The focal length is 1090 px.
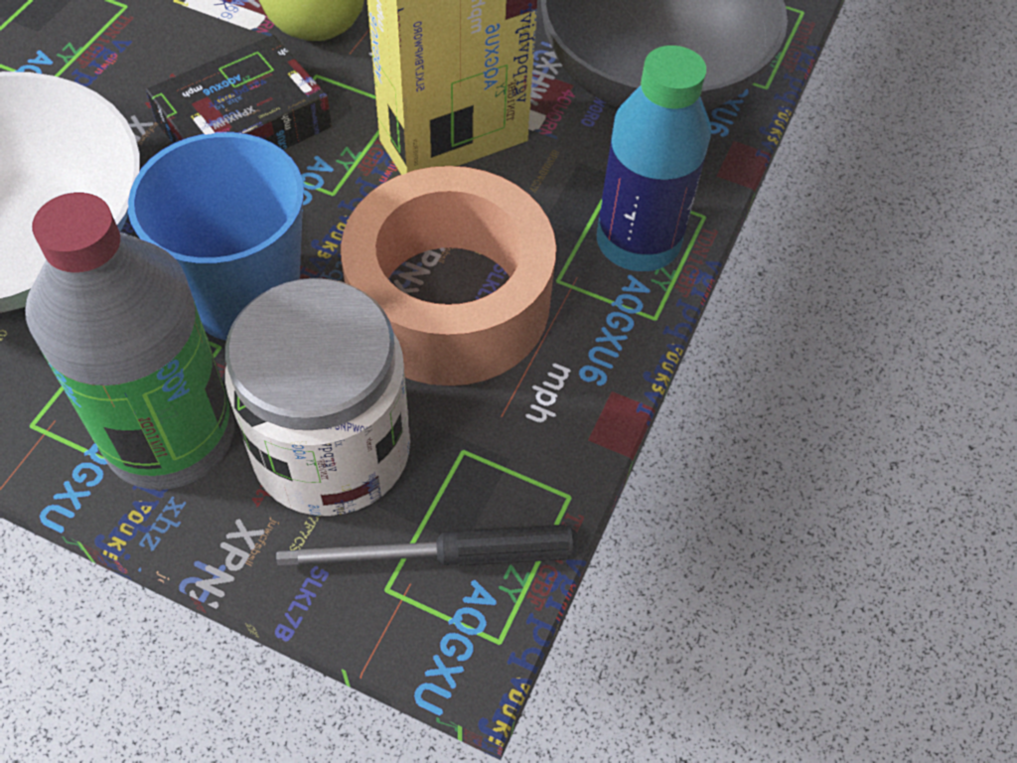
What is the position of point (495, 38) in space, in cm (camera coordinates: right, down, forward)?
(-0.7, -18.6, 59.4)

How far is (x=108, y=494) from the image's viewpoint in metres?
0.540

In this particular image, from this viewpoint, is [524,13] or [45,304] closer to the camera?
[45,304]

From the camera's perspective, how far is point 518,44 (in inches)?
23.89

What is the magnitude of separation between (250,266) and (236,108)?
163 mm

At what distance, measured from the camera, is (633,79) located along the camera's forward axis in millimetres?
704

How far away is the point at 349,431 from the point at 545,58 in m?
0.350

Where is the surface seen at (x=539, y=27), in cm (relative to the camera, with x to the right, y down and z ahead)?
(2.1, -23.7, 73.3)

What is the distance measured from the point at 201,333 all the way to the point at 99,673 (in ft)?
2.864

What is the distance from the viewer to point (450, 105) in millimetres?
619

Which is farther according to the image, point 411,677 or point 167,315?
point 411,677

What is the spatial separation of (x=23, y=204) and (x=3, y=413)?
13.9 cm

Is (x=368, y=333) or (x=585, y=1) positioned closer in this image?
(x=368, y=333)

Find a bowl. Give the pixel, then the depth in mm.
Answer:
[657,24], 731 mm

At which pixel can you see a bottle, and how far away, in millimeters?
[127,346], 446 millimeters

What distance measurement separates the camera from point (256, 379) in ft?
1.525

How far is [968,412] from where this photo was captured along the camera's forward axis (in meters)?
1.449

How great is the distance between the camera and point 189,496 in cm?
54.1

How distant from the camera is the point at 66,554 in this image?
1.297 m
